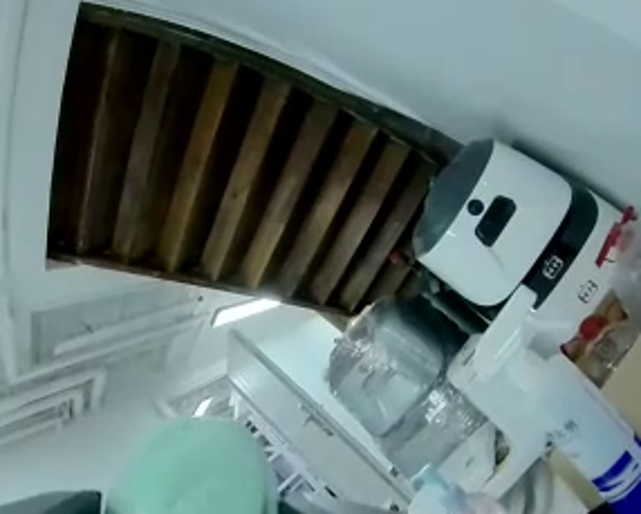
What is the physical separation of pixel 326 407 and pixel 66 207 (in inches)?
89.32

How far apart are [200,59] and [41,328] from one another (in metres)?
1.82

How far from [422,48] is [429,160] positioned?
131.2 centimetres

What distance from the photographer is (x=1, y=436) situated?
4.508 feet

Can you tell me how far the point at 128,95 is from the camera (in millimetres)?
1416

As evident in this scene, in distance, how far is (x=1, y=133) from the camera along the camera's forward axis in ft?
3.12

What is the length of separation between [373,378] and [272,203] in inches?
45.07

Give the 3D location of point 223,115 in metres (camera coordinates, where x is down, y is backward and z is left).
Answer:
(-0.713, -1.629, 0.441)

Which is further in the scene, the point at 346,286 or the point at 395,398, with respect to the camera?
the point at 346,286

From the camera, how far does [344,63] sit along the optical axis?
1.68 meters

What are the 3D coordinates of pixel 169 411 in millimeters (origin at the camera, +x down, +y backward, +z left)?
(1285, -2416, 1209)

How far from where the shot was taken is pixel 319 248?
2.26 metres

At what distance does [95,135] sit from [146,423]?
7.086ft

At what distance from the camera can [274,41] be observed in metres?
1.72

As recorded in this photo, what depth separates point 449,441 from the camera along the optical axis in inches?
50.53

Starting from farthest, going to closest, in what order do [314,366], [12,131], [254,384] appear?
[314,366] > [254,384] > [12,131]

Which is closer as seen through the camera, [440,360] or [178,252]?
[440,360]

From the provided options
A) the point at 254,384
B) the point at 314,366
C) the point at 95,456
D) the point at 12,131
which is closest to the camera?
the point at 12,131

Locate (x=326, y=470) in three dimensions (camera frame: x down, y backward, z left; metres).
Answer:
(1.787, -2.616, -0.151)

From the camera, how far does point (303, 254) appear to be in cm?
226.0

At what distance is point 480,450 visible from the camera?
990mm

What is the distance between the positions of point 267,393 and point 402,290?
139.3 cm

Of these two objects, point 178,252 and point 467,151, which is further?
point 178,252
